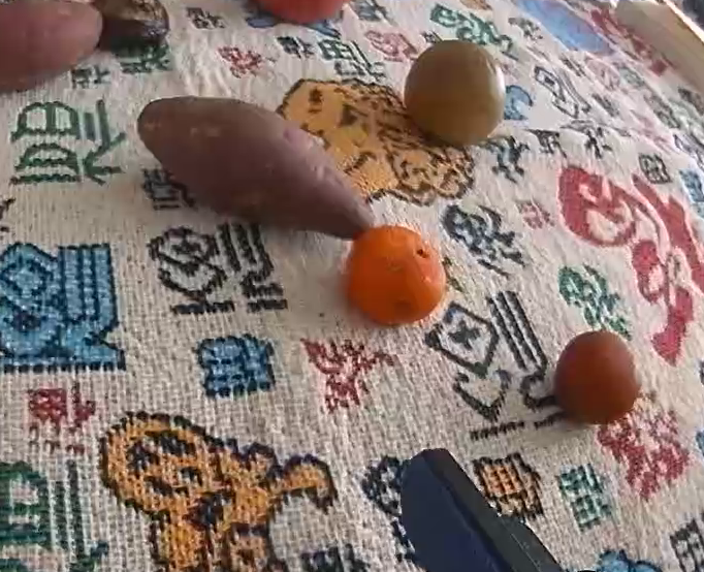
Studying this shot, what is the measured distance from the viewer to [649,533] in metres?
0.192

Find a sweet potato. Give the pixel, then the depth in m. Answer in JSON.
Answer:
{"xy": [252, 168], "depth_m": 0.204}

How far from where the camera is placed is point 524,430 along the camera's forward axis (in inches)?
8.01

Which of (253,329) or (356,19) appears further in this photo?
(356,19)

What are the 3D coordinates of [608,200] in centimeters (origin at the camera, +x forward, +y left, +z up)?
(32.0, -14.0, 4.3)

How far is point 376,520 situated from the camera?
0.167m

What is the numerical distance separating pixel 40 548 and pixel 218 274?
0.104m

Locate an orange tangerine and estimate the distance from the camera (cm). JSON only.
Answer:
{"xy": [393, 275], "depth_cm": 19.9}

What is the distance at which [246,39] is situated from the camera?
31.2 centimetres

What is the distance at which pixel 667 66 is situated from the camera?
20.80 inches

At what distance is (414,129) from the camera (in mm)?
301

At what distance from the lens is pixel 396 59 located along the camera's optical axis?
13.54 inches

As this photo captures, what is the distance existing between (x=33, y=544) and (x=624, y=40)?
0.592 metres

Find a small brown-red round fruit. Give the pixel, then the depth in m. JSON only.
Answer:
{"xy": [595, 375], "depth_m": 0.202}

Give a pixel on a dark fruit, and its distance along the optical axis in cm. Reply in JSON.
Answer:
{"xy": [133, 17], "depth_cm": 26.3}

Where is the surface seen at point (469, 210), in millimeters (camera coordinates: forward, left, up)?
(271, -51, 32)

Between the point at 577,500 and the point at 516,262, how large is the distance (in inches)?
3.96

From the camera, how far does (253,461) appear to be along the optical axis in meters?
0.166

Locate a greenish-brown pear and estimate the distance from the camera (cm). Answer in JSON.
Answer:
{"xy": [453, 91], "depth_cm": 27.3}

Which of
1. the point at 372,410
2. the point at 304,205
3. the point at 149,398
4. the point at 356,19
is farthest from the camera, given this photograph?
the point at 356,19

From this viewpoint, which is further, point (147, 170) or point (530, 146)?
point (530, 146)

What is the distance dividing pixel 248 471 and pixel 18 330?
0.078 metres
